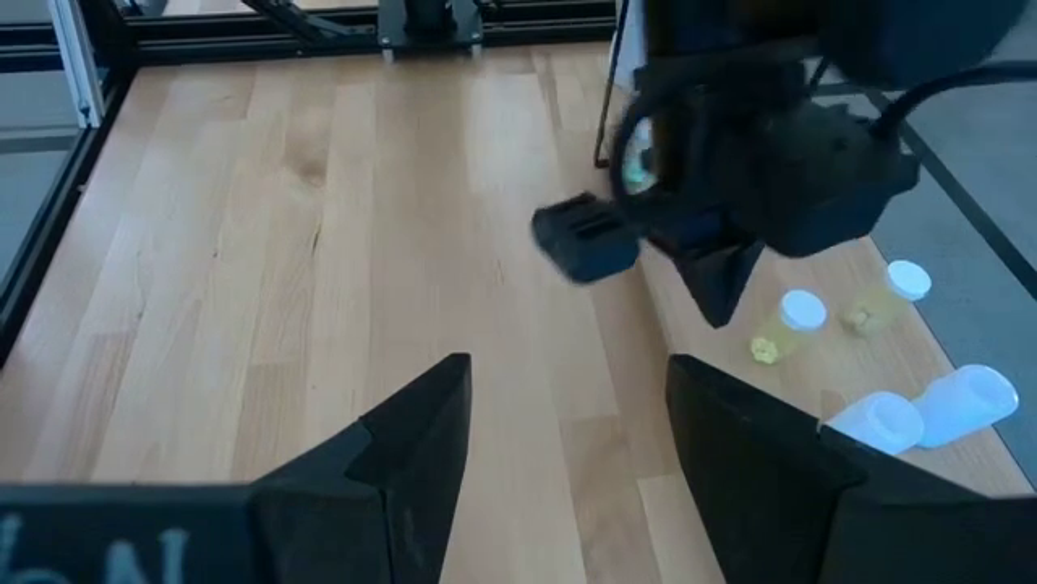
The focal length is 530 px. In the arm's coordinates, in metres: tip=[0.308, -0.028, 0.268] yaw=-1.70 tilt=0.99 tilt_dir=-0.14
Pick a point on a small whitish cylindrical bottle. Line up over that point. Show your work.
Small whitish cylindrical bottle: pixel (794, 323)
Going straight down, the gripper lands at: (529, 570)
Gap right in the picture ≈ 0.163 m
Gap up in the picture ≈ 0.121 m
Picture right, in the arm's axes = (cos(yaw), sin(yaw)) = (cos(-1.70), sin(-1.70)) = (-0.129, -0.992)
Picture up, in the arm's axes = (-sin(yaw), cos(yaw)) = (0.992, -0.129)
Move = gap right · picture right + gap up · picture up = 0.163 · (-0.129, -0.992) + 0.121 · (0.992, -0.129) = (0.099, -0.177) m
Target = tip + move = (0.308, -0.028) + (0.099, -0.177) = (0.407, -0.205) m
Distance to move = √(0.099² + (-0.177)²) = 0.203 m
Lined up to begin with (within 0.02 m)? 0.203 ≥ 0.02, so no
